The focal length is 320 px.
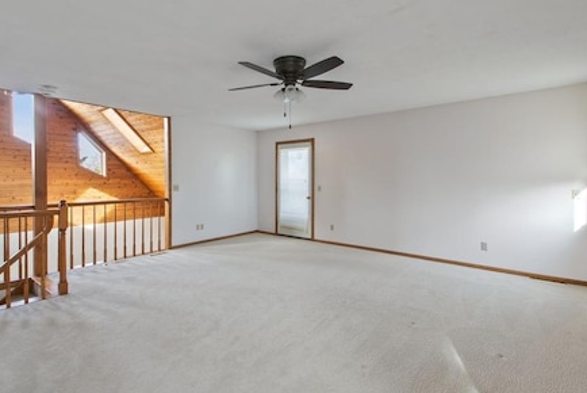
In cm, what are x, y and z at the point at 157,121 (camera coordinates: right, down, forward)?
(-249, -138, 575)

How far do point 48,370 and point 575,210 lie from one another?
512cm

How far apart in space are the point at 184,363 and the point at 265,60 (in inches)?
95.6

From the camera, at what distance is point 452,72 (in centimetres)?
322

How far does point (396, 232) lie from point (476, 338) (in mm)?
2612

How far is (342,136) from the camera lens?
567 centimetres

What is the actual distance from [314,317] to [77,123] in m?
6.90

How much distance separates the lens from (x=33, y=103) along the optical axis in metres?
3.92

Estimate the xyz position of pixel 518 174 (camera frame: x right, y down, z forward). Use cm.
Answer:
(276, -29, 407)

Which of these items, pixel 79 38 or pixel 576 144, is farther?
pixel 576 144

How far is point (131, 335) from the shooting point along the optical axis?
250cm

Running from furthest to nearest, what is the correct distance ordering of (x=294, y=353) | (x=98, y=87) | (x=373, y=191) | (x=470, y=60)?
1. (x=373, y=191)
2. (x=98, y=87)
3. (x=470, y=60)
4. (x=294, y=353)

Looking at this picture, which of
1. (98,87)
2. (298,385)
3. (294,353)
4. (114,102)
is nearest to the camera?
(298,385)

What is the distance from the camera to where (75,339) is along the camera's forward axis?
243 cm

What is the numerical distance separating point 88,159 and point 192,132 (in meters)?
3.11

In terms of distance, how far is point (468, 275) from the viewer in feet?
13.5

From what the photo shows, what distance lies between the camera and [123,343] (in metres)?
2.38

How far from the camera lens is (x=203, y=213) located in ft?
19.7

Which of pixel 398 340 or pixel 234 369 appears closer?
pixel 234 369

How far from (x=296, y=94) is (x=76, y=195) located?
6.31 meters

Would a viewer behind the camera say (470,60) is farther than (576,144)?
No

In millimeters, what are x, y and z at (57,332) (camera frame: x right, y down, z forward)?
(-1877, 1072, 2528)

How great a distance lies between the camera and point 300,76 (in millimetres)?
2715
